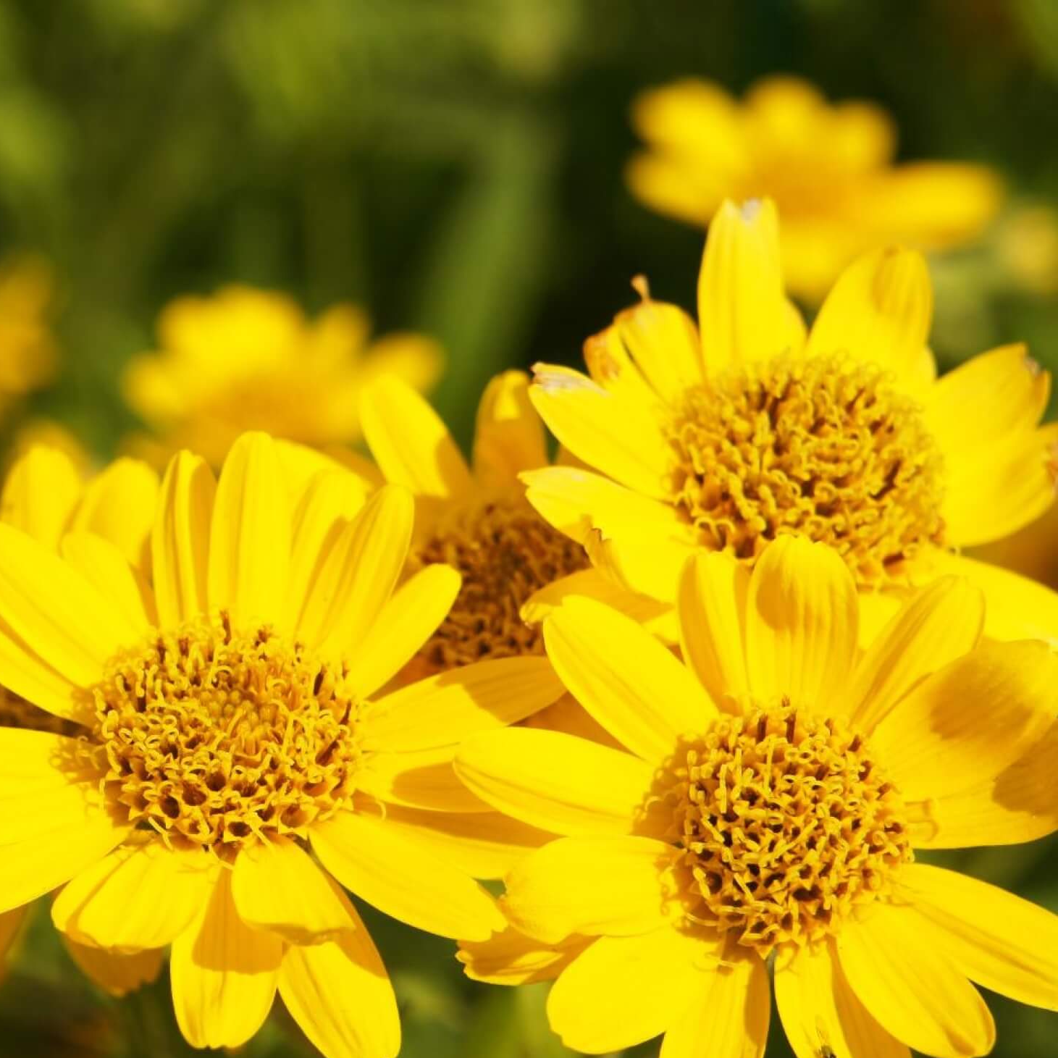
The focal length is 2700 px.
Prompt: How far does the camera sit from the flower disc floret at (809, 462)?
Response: 20.0 cm.

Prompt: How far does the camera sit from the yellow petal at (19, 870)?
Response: 17.8 cm.

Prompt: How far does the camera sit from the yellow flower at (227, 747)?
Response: 19.2 cm.

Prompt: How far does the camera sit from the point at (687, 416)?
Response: 20.2 cm.

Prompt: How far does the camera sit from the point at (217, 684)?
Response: 19.4 cm.

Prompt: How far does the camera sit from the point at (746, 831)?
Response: 18.9 cm.

